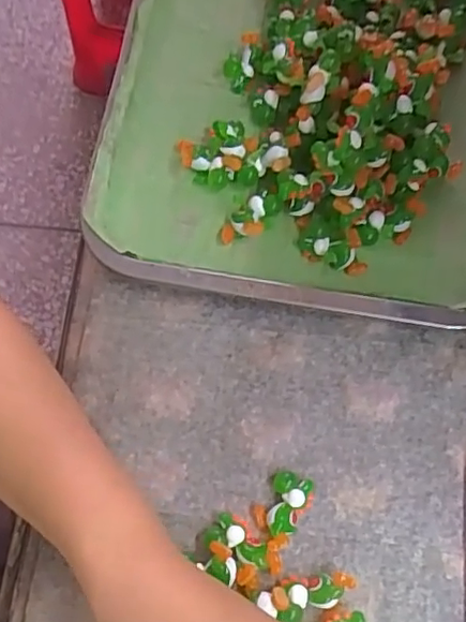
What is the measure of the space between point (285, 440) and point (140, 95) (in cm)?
22.6

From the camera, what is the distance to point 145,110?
40.2 centimetres

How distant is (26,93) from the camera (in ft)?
4.792

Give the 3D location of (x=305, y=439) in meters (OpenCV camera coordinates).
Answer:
(0.039, 0.068, 0.325)

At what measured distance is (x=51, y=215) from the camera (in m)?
1.282

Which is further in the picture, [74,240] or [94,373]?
[74,240]

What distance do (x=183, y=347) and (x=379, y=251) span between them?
125mm

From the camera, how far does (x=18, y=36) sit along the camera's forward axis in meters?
1.507

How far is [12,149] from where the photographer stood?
1.366m

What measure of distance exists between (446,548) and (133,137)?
0.288 m

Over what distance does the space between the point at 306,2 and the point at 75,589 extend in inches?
14.68

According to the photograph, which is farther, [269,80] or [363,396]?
[269,80]

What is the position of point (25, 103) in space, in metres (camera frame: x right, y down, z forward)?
(-0.453, -0.442, 1.446)

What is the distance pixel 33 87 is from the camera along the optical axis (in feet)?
4.806

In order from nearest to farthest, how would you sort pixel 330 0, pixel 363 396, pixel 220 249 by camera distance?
pixel 363 396, pixel 220 249, pixel 330 0

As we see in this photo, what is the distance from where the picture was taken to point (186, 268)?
0.344m

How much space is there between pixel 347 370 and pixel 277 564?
0.364ft

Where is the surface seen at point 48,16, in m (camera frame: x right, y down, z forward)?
(-0.431, -0.675, 1.584)

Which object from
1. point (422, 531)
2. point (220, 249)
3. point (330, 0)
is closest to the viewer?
point (422, 531)

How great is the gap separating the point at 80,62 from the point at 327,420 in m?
1.291

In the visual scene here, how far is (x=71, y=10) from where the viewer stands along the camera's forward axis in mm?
1340

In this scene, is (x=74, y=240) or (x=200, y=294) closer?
(x=200, y=294)

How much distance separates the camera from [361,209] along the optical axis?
0.356 meters
